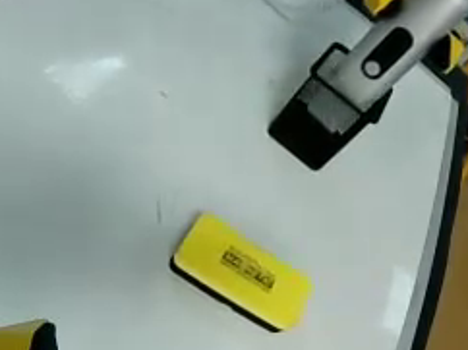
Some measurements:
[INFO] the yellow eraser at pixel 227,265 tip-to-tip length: 108 millimeters
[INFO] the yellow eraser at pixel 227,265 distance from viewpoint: 302 millimeters
